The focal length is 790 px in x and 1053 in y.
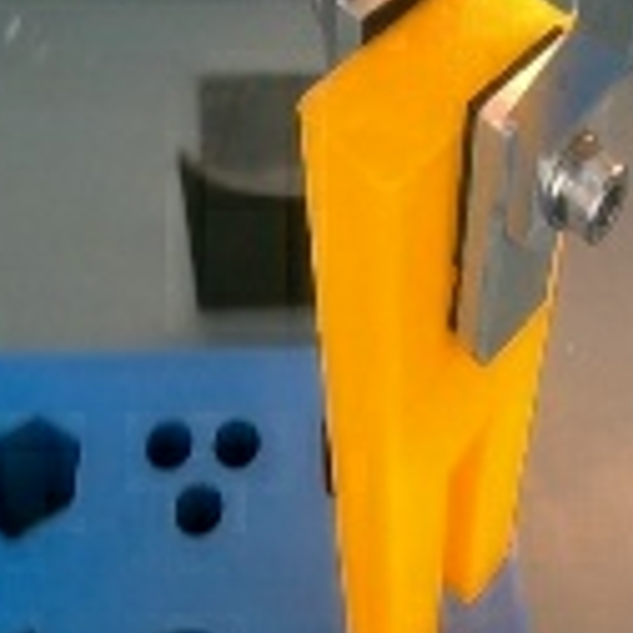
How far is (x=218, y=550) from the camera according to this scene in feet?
0.951

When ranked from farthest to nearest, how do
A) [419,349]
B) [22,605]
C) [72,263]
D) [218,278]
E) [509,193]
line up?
[72,263]
[218,278]
[22,605]
[419,349]
[509,193]

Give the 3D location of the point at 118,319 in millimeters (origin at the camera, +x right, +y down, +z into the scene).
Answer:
(-100, 2, 415)

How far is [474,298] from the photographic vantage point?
124mm

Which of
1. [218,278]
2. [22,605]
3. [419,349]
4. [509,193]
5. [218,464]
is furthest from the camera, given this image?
[218,278]

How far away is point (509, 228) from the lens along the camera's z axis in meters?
0.115

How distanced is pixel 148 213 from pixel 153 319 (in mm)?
59

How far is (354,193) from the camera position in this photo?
117 mm

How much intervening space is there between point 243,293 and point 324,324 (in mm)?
271

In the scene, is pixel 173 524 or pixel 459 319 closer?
pixel 459 319

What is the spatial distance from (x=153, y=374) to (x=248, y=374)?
1.54 inches

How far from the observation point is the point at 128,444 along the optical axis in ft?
1.033

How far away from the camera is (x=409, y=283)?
12.2 cm

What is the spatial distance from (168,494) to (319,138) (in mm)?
204

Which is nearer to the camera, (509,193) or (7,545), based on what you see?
(509,193)

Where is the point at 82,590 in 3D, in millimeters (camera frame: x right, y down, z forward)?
(-82, 73, 282)

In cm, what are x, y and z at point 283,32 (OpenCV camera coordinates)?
(-2.0, -14.0, 54.2)

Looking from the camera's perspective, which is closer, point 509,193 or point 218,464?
point 509,193

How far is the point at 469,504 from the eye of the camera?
7.64 inches

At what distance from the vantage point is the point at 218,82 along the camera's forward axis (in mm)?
457

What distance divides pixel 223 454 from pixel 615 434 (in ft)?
0.624

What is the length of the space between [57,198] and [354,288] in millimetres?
367

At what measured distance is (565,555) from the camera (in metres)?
0.339
